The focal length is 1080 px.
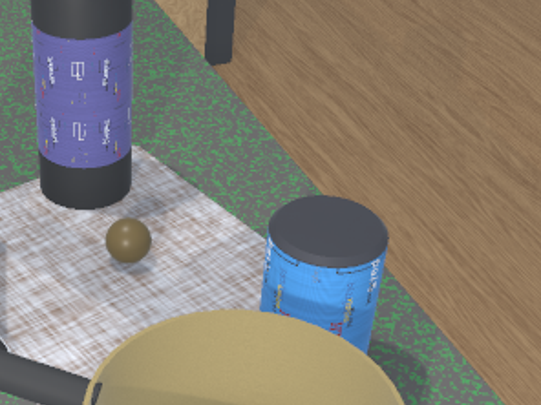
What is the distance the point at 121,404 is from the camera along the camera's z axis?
616 mm

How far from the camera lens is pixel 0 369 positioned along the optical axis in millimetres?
563

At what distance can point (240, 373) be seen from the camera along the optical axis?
65.5cm

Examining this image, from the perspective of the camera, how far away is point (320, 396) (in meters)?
0.645

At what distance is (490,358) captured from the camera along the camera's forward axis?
1.766 metres

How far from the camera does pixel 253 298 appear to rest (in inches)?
31.13

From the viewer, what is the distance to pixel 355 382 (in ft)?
2.031

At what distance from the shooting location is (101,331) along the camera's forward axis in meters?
0.746
